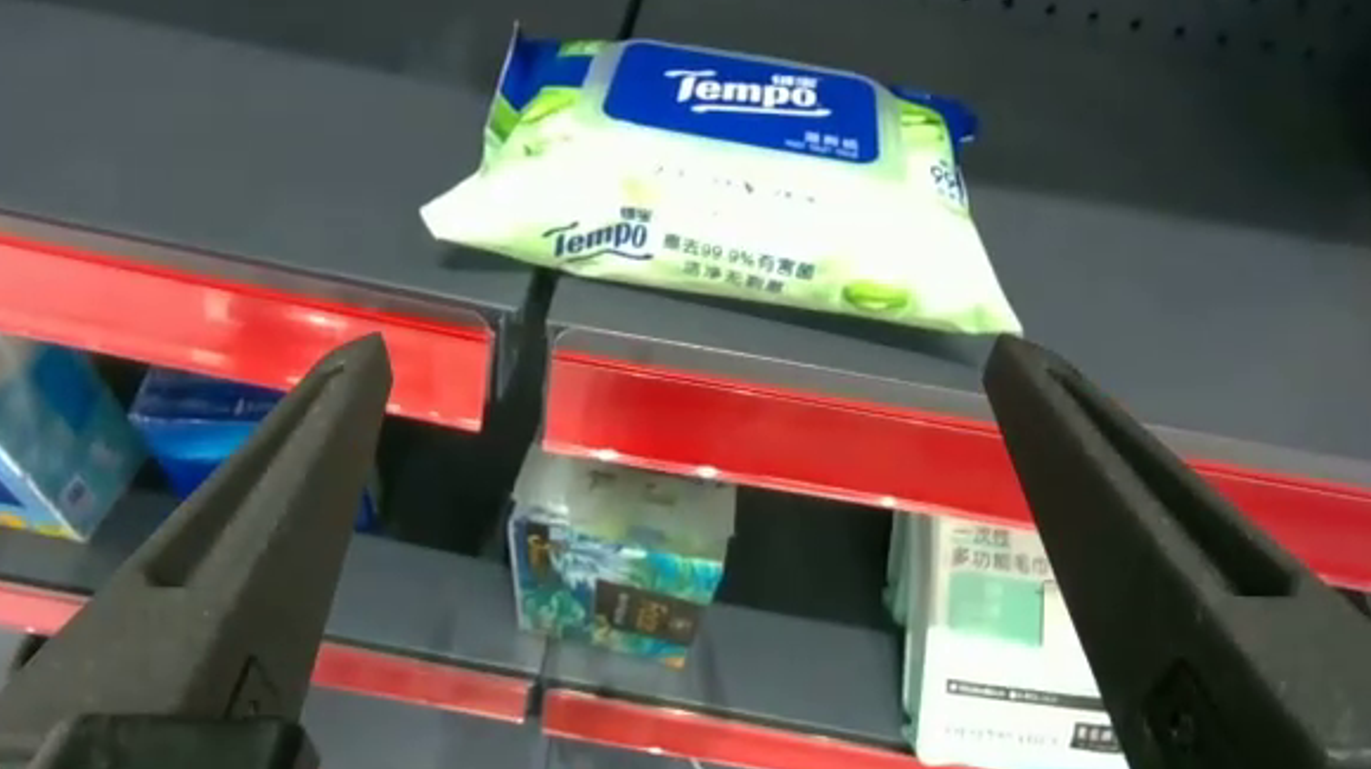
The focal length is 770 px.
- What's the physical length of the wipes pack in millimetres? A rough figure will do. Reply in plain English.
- I'd guess 179 mm.
